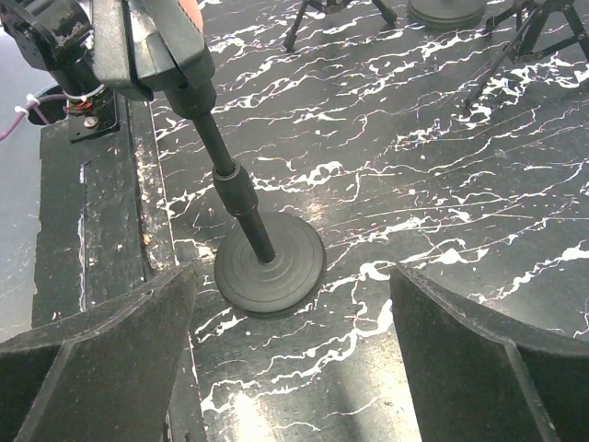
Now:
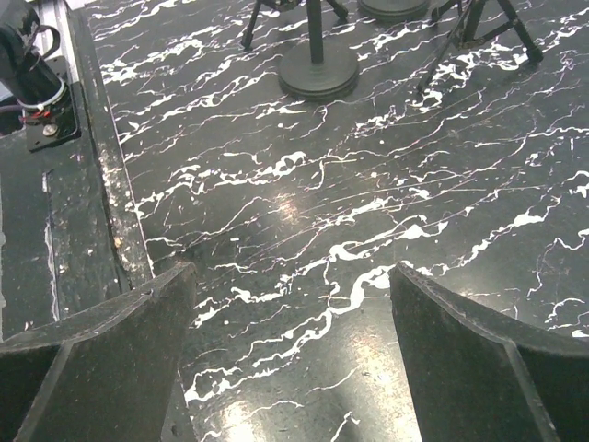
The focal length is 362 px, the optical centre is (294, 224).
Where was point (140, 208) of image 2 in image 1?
[171, 207]
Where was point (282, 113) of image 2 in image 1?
[320, 119]
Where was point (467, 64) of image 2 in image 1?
[521, 79]
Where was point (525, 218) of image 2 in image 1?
[575, 252]
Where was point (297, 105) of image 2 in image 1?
[337, 112]
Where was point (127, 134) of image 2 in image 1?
[164, 131]
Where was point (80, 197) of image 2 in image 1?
[114, 191]
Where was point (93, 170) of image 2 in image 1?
[128, 165]
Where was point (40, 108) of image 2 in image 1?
[84, 99]
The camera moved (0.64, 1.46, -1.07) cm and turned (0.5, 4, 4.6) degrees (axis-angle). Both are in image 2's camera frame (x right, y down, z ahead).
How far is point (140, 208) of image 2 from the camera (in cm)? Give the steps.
Same point in image 1: (171, 207)
Lens distortion: small
Without the rotation = (171, 207) rotated by (-0.5, -4, -4.6) degrees = (141, 221)
Disparity in y = 221 - 208 = 13 px
Pixels from centre = 221 - 224 = -3 px
Depth = (focal length * move down - pixels from centre * move ahead) / disparity = (362 * 1.46 - (-3) * (-1.07)) / 13 = (528.52 - 3.21) / 13 = 525.31 / 13 = 40.4 cm
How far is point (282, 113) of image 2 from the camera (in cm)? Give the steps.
Same point in image 1: (320, 119)
Lens distortion: small
Without the rotation = (320, 119) rotated by (-0.5, -4, -4.6) degrees = (286, 122)
Disparity in y = 122 - 113 = 9 px, too small to triangulate
Depth by eye ~ 46.2 cm
